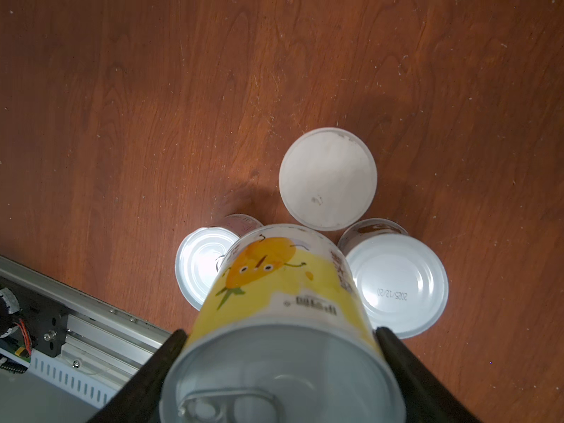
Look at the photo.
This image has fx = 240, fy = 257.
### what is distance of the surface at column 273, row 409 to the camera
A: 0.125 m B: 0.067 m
B

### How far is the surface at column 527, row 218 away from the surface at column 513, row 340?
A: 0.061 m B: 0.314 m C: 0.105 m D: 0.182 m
C

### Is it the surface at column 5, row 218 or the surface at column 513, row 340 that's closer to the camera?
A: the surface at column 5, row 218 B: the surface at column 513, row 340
B

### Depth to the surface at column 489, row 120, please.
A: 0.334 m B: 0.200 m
B

